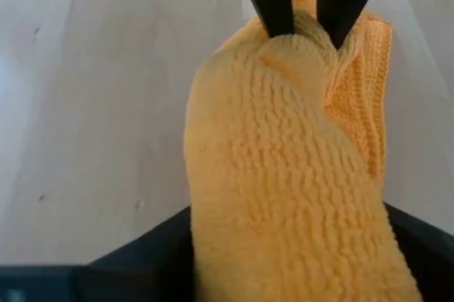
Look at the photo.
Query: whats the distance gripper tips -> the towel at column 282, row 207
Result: 46 millimetres
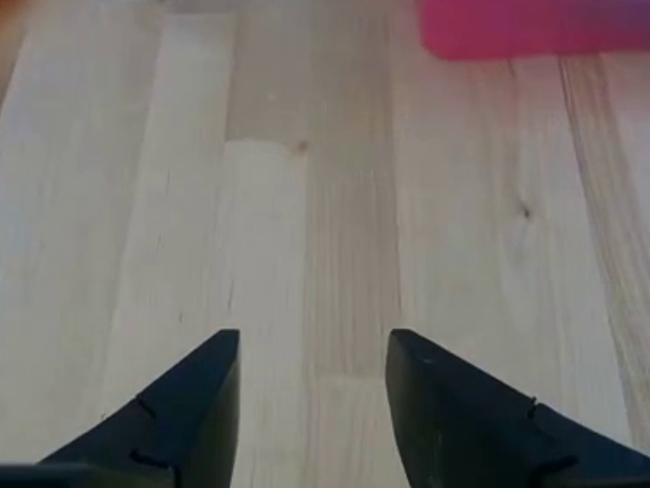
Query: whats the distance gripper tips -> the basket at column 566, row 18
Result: 281 millimetres
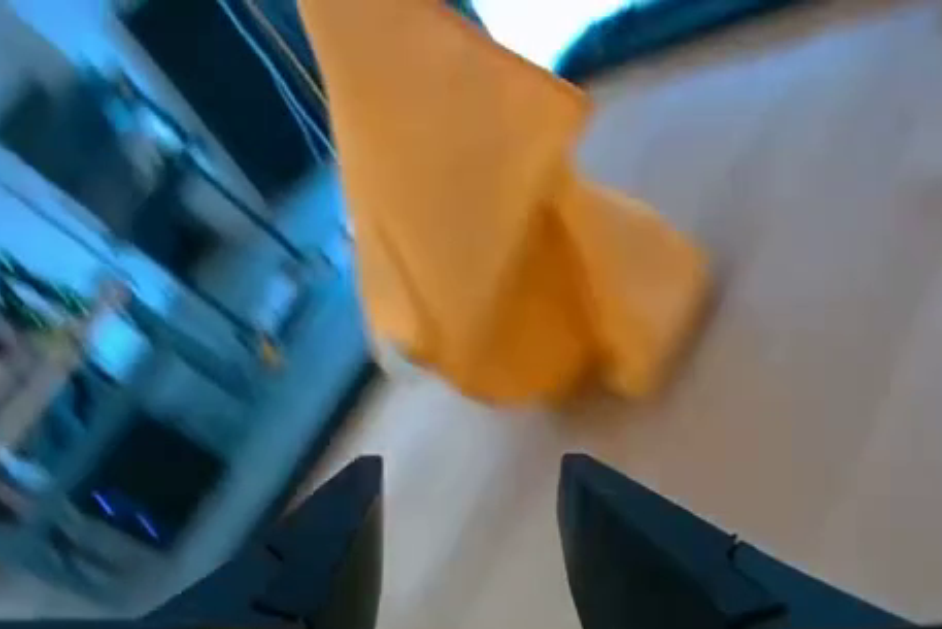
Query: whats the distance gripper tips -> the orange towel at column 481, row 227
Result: 228 millimetres
